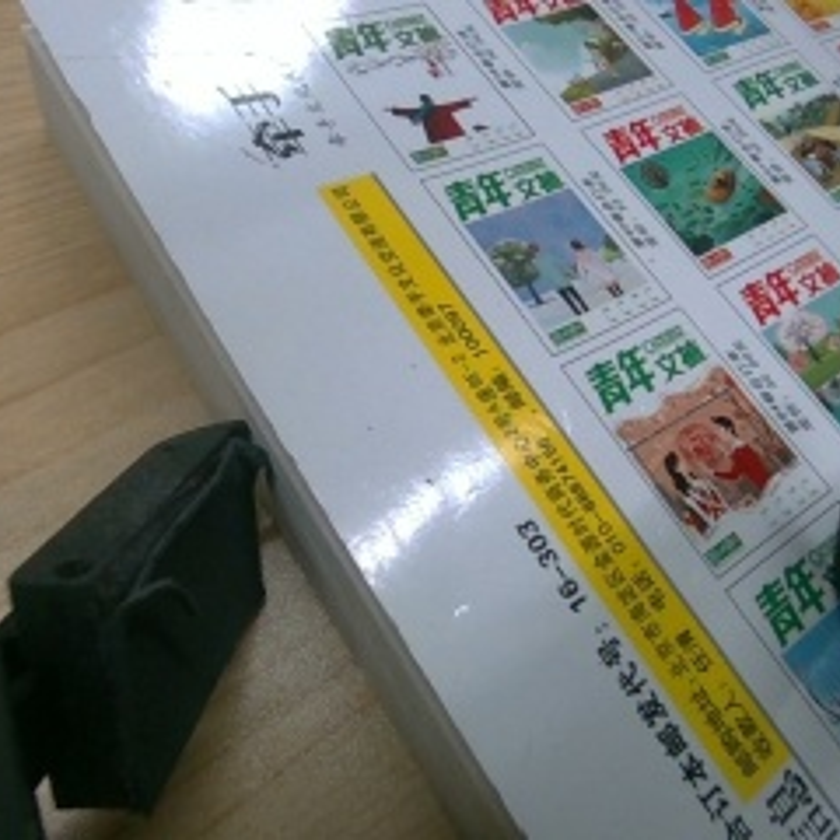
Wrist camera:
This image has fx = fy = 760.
Q: What's the depth to the yellow strip @ x=680, y=652? Measure in inches.
A: Around 3.5 in.
Q: What's the span of the yellow strip @ x=680, y=652 along its longest direction? Measure in inches.
A: 3.7 in end to end.
